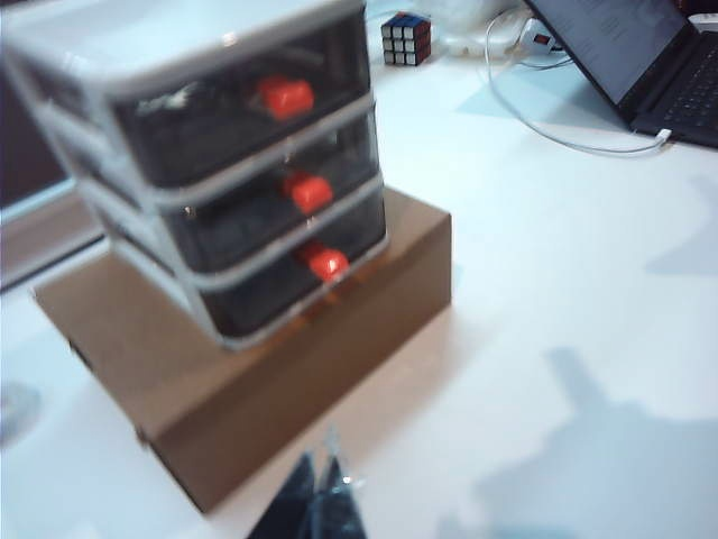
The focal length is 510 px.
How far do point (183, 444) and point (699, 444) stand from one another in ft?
0.993

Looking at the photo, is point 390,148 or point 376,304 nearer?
point 376,304

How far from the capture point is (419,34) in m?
0.780

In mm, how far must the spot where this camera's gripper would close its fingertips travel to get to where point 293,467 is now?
253

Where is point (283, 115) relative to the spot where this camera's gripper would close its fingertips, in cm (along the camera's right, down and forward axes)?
(-2.8, -10.7, 13.0)

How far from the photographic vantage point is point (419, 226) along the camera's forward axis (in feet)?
1.161

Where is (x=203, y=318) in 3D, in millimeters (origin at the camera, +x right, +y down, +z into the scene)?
(-91, 26, 281)

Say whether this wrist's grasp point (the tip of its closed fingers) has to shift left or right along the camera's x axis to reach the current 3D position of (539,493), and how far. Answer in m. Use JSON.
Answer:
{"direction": "right", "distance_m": 0.109}

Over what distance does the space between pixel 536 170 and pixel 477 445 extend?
1.082ft

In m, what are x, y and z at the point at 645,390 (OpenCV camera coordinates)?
(0.185, 0.079, 0.341)

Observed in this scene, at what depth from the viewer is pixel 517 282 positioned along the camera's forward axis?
1.403 ft

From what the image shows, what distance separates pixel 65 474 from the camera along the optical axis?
341mm

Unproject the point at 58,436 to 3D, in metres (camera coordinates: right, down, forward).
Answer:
(-0.220, 0.118, 0.364)

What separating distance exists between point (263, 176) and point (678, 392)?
298mm

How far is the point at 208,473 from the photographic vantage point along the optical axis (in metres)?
0.298

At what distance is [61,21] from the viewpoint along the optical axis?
0.244 metres

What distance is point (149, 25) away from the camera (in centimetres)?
22.0

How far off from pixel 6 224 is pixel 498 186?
0.548 m

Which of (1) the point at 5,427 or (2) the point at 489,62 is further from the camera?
(2) the point at 489,62

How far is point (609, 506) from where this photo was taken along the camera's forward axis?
0.950 feet

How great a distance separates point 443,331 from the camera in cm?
39.7

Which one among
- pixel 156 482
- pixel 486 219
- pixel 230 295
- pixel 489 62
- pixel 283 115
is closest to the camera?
pixel 283 115

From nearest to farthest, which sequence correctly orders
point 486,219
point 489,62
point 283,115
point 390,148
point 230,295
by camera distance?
1. point 283,115
2. point 230,295
3. point 486,219
4. point 390,148
5. point 489,62

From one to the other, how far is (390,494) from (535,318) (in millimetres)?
176

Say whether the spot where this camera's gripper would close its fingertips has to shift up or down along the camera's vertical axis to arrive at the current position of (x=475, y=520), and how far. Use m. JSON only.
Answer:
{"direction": "down", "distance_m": 0.104}

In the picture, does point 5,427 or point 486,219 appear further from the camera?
point 486,219

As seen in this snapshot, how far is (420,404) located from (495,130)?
0.392 m
